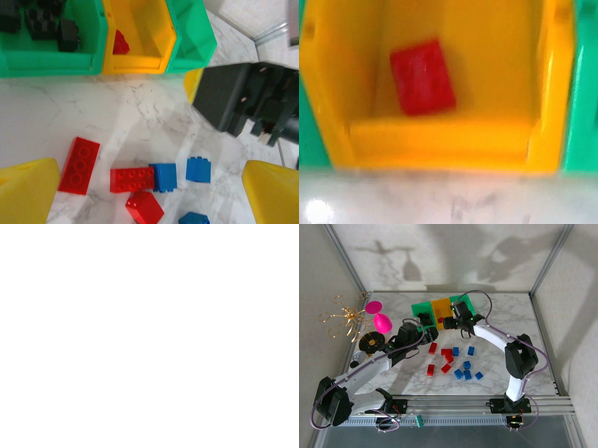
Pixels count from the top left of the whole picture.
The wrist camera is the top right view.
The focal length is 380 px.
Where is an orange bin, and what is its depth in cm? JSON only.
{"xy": [432, 139], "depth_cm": 19.0}
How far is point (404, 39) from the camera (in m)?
0.254
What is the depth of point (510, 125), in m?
0.179
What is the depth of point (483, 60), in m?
0.238
